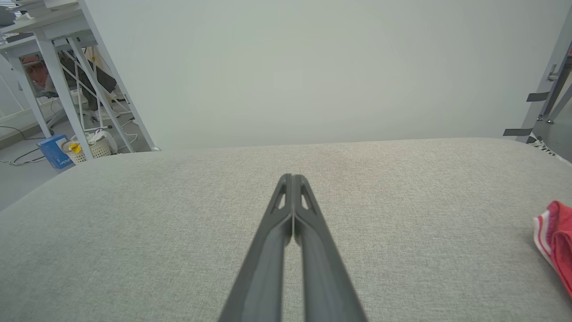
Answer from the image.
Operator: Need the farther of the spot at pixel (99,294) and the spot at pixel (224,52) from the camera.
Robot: Farther: the spot at pixel (224,52)
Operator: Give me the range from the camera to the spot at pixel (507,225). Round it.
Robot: It's roughly 23cm from the lens.
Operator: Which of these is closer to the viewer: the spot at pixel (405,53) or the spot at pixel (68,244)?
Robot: The closer one is the spot at pixel (68,244).
